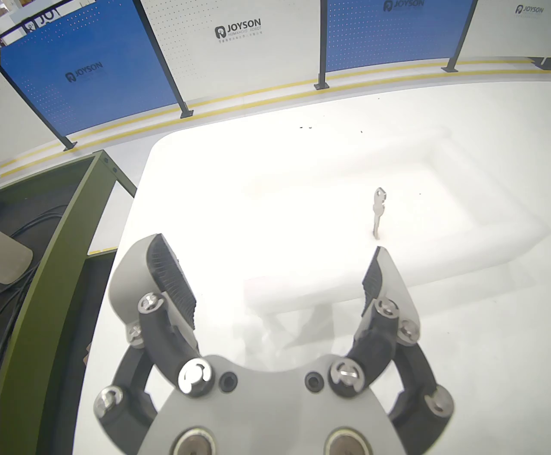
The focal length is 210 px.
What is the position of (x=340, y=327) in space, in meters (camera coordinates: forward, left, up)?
(0.173, -0.058, -0.077)

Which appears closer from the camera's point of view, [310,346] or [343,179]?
[310,346]

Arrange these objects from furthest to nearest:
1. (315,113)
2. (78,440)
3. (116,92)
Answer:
(116,92), (315,113), (78,440)

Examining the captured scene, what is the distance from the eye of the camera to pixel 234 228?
23.5cm

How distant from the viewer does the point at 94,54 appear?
1.619 m

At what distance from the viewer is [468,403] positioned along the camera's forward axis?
13.2 centimetres

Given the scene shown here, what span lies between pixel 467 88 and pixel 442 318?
0.475m

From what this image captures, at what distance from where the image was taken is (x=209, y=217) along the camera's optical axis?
0.817ft

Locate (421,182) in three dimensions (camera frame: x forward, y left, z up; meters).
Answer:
(0.248, -0.185, 0.067)

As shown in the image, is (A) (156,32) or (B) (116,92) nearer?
(A) (156,32)

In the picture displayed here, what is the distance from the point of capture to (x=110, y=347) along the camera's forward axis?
18.3 cm

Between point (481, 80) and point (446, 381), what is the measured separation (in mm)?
3059

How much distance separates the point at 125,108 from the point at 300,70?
1.850 m

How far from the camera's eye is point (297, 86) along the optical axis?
7.152 ft

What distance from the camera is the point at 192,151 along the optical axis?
343 millimetres

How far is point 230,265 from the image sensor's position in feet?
0.691

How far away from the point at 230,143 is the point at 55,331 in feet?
1.176

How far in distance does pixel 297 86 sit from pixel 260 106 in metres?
0.494

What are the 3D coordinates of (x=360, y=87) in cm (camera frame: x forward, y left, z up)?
(204.1, -90.2, 153.1)

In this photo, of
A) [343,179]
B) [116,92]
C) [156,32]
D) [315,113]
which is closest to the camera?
[343,179]

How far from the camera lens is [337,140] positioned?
31.3 centimetres

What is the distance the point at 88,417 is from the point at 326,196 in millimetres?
310

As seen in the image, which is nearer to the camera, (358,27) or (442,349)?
(442,349)
